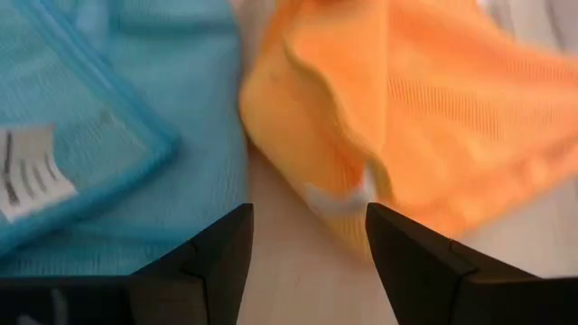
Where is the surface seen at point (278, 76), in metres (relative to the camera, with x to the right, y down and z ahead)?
(-0.004, -0.041, 0.137)

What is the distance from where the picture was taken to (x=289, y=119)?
0.134m

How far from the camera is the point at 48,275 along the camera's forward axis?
100mm

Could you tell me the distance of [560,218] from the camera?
0.599 feet

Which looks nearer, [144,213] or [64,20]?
[144,213]

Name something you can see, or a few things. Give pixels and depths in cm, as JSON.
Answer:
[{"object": "blue towel", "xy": [99, 117], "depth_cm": 12.4}]

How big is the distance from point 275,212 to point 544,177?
0.176m

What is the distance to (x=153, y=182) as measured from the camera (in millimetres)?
121

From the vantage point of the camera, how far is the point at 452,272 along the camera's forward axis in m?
0.062

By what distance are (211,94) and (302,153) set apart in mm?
56

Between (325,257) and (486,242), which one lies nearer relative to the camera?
(325,257)

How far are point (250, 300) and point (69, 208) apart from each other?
0.078 metres

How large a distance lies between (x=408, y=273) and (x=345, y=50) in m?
0.099

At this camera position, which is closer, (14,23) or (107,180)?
(107,180)

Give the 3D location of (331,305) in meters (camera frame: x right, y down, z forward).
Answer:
(0.020, 0.063, 0.131)

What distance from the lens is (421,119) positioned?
17.7 cm

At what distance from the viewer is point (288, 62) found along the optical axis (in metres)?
0.134

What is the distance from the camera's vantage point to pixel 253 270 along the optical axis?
129 millimetres
